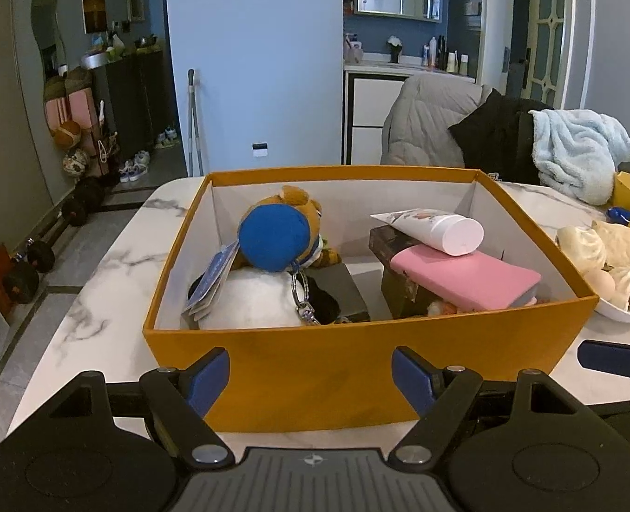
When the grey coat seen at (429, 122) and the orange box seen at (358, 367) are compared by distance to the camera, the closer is the orange box.
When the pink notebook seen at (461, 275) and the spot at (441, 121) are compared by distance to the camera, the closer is the pink notebook seen at (461, 275).
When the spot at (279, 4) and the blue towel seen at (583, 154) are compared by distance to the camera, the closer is the blue towel seen at (583, 154).
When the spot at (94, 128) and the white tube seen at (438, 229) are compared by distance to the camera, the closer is the white tube seen at (438, 229).
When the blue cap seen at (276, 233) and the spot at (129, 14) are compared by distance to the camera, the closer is the blue cap seen at (276, 233).
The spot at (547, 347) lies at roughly 183 millimeters from the camera.
